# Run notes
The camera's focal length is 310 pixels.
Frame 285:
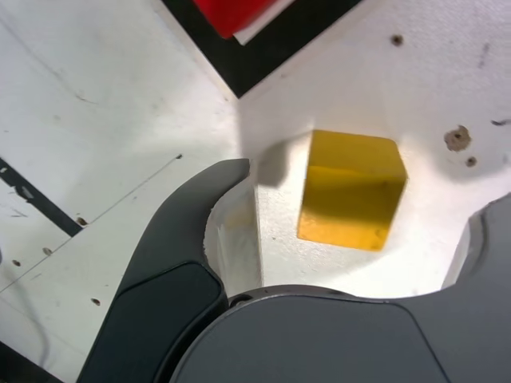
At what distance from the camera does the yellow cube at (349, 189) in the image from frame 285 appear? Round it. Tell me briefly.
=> About 13 cm.
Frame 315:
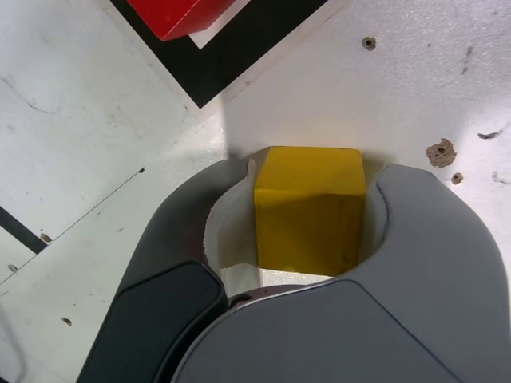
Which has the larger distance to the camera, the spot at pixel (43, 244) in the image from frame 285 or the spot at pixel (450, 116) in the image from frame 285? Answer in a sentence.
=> The spot at pixel (43, 244) in the image from frame 285 lies farther out.
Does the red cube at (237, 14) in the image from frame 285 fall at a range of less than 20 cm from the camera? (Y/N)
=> Y
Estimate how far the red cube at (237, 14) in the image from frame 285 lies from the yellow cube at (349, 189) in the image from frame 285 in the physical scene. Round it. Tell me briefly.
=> About 8 cm apart.
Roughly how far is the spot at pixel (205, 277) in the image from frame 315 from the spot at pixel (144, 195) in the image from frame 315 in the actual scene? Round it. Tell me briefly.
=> Roughly 12 cm.
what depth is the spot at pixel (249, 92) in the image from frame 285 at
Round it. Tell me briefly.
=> 15 cm, roughly.
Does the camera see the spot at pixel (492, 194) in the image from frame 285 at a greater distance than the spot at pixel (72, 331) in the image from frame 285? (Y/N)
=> N
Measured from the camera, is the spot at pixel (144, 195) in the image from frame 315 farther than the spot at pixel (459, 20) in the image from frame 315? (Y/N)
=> Y
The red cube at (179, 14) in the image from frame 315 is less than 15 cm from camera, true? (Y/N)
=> Y
